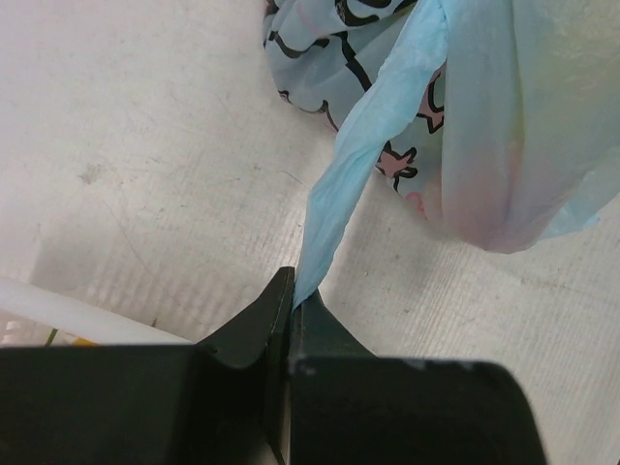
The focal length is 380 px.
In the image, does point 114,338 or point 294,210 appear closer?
point 114,338

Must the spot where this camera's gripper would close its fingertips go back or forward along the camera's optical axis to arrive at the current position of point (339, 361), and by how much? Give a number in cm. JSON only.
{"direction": "back", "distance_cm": 11.7}

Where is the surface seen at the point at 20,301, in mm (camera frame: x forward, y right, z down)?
(193, -147, 33)

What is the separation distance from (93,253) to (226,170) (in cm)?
12.6

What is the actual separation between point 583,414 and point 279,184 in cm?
27.0

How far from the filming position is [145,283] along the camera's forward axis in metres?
0.30

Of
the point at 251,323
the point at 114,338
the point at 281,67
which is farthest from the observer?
the point at 281,67

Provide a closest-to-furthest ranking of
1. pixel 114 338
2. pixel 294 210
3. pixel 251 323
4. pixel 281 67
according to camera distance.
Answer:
1. pixel 251 323
2. pixel 114 338
3. pixel 281 67
4. pixel 294 210

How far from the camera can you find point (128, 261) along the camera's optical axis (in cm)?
29.8

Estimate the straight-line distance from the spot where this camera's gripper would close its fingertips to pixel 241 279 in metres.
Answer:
0.15

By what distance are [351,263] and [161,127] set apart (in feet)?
0.59

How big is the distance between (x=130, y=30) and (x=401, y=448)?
13.83 inches

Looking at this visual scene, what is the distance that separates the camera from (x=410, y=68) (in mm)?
120

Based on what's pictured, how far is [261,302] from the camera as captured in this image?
10.6 cm

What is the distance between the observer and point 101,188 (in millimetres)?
299

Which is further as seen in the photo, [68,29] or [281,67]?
[68,29]

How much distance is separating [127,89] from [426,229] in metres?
0.25

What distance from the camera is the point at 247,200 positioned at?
0.29 meters

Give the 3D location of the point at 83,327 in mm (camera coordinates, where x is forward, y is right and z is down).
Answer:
(190, -113, 46)

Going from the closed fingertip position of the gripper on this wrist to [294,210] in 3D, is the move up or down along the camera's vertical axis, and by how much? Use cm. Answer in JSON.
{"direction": "up", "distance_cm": 3.7}

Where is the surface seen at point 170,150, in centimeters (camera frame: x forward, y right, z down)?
(29.3, -10.6, -6.6)

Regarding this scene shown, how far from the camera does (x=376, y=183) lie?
27.6 centimetres

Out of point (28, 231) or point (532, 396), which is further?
point (28, 231)

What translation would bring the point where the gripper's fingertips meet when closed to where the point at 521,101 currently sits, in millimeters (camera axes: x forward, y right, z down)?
(-16, 81, -65)

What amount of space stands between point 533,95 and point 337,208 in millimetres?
80

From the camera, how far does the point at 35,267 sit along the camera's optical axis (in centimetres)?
30.6

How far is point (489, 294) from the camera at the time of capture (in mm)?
269
